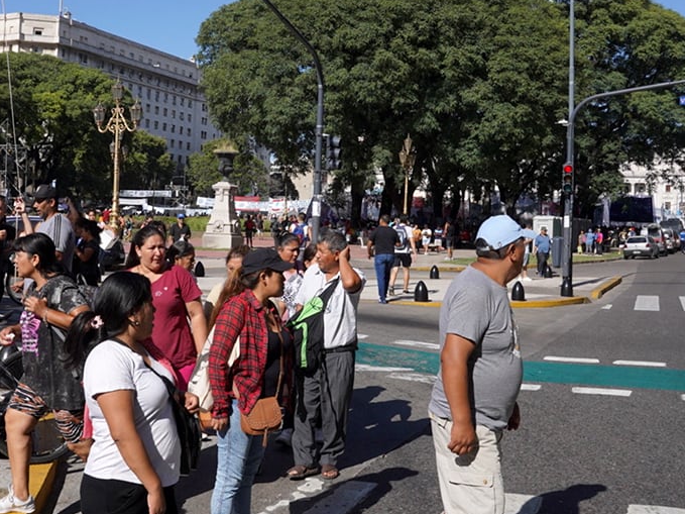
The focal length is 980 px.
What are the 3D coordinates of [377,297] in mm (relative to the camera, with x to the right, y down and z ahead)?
(742, 864, 21648)

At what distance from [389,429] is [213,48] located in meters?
42.7

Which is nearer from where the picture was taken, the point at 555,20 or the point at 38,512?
the point at 38,512

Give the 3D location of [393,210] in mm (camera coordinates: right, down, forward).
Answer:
(2644, -2448, 52063)

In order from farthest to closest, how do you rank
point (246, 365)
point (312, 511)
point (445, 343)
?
point (312, 511) > point (246, 365) > point (445, 343)

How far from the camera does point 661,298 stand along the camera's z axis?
2433cm

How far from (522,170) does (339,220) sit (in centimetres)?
1099

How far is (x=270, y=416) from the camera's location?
16.2 ft

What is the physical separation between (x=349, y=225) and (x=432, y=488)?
143 ft

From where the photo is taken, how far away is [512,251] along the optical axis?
4.45m

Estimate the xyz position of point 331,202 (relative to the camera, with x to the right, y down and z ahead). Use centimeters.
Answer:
(-66, -314, 5678)

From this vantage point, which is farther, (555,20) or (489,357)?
(555,20)

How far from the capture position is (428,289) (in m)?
23.9

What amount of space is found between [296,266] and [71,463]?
250cm

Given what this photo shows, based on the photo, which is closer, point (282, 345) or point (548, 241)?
point (282, 345)

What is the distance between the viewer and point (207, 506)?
6192 mm

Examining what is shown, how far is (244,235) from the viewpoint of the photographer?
133 feet

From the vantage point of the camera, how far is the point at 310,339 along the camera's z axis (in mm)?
6895

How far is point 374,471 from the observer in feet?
23.5

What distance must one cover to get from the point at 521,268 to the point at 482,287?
1.01ft

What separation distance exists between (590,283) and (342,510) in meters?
24.3

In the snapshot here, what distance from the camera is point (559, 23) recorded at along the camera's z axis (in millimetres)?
50467

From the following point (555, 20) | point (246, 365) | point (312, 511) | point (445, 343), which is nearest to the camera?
point (445, 343)
